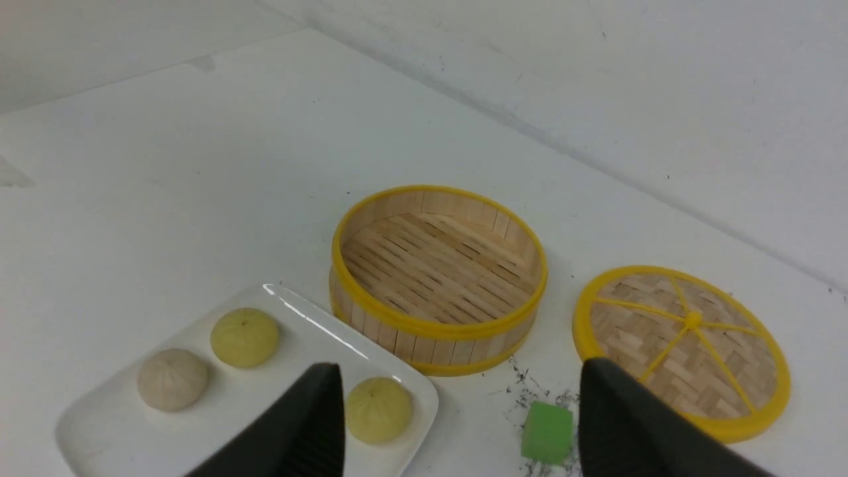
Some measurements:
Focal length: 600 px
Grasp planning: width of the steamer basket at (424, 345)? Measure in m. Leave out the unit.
0.226

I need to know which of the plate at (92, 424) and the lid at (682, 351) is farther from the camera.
lid

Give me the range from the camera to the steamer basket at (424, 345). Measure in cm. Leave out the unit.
54.6

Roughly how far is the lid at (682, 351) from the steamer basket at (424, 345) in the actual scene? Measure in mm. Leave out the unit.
257

